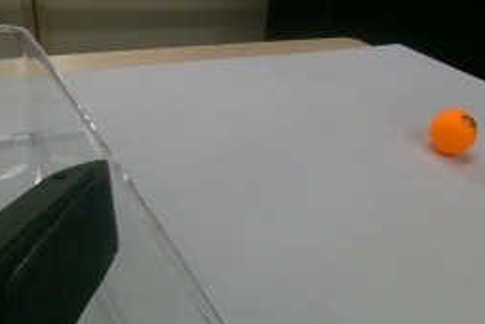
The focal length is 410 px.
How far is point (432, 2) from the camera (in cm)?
109.5
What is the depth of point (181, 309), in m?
0.114
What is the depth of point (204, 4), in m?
1.662
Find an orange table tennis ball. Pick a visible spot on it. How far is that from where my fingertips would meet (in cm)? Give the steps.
Where the fingertips would meet: pixel (303, 176), depth: about 11.4 cm
Orange table tennis ball: pixel (453, 128), depth: about 35.2 cm
Ahead = object depth - fingertip depth = 35.2 - 11.4 = 23.8 cm
Right of the fingertips: about 14.9 cm
Down from the fingertips: about -2.5 cm
Straight-line distance = sqrt(ahead^2 + right^2 + down^2) = sqrt(23.8^2 + 14.9^2 + (-2.5)^2) = 28.2 cm
